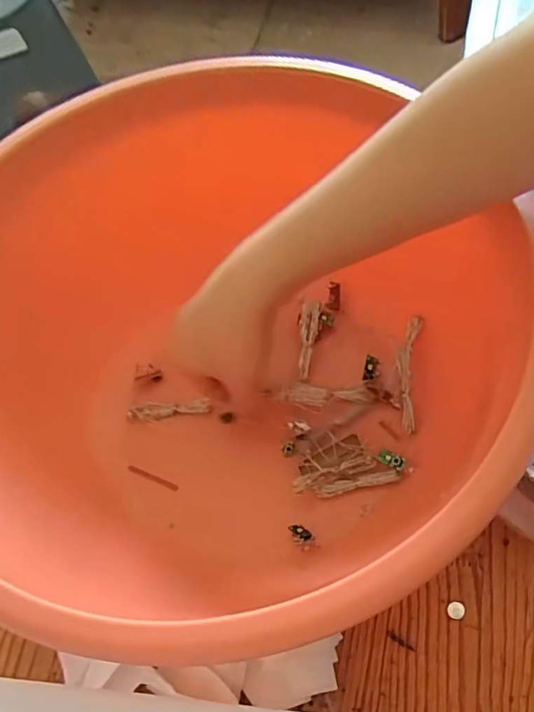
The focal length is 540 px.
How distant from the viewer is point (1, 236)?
392mm

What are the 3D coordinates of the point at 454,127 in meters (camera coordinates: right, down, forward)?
(0.086, -0.096, 0.264)

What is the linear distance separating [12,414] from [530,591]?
0.353m

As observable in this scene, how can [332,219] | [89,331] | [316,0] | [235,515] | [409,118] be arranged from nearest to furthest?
[409,118], [332,219], [235,515], [89,331], [316,0]

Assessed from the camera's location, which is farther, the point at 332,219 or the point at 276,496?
the point at 276,496

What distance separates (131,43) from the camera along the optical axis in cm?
174.3

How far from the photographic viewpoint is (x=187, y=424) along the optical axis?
428 millimetres

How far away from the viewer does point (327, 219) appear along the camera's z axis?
30.2 centimetres

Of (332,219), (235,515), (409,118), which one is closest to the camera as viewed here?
(409,118)

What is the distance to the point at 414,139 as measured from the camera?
0.272 meters

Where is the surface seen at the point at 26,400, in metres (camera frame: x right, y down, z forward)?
(-0.151, 0.037, 0.389)

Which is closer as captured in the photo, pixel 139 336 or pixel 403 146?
pixel 403 146

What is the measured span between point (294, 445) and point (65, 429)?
0.156 meters

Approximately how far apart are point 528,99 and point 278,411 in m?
0.231

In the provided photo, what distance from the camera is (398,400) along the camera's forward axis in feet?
1.307

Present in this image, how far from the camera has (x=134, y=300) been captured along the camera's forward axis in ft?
1.463

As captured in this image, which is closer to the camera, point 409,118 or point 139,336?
point 409,118

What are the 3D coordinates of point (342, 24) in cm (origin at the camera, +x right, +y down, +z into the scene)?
(22.3, -80.6, 165.8)

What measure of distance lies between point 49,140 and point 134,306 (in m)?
0.107

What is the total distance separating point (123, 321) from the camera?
1.455ft

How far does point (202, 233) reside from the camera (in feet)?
1.462

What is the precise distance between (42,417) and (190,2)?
160.8cm

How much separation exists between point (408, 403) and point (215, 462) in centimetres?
15.0
